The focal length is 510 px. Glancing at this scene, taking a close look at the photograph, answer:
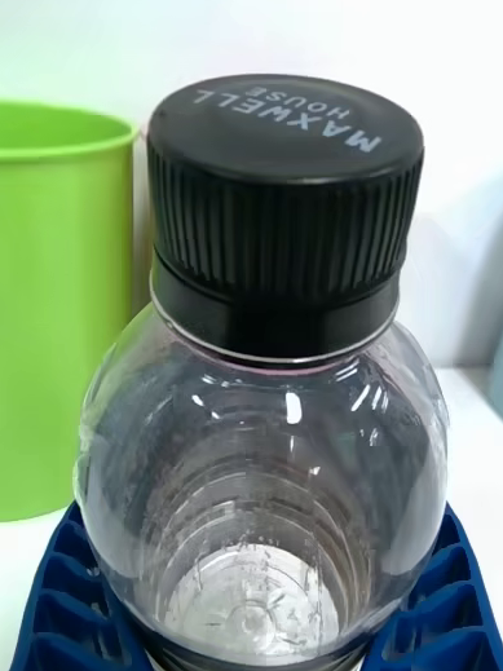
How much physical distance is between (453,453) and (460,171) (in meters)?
0.232

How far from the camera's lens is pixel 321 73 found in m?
0.360

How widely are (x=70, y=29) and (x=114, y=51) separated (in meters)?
0.029

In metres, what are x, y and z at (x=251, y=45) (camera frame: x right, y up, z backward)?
(0.000, 0.201, -0.346)

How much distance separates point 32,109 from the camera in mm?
334

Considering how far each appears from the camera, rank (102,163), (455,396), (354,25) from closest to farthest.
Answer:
(102,163)
(354,25)
(455,396)

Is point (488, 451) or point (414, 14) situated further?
point (488, 451)

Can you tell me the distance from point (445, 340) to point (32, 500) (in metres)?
0.388

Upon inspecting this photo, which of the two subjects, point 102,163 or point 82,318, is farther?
point 82,318

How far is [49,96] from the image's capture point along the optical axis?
0.346 m

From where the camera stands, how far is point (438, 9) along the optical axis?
0.348 metres

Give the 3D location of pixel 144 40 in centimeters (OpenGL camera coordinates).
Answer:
(-7.2, 19.8, -33.7)

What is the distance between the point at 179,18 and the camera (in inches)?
13.08

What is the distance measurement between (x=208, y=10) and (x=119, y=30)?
0.061 meters

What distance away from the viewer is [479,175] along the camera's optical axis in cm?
41.5

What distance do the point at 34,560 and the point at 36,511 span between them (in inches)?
1.28

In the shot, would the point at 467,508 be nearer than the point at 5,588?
No

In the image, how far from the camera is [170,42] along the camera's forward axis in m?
0.339

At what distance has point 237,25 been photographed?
338mm

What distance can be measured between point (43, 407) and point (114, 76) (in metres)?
0.227

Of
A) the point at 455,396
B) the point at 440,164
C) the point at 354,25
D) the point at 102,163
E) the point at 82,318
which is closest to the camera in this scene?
the point at 102,163

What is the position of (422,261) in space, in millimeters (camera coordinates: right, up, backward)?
(154, 66, -452)

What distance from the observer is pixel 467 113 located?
1.272 ft
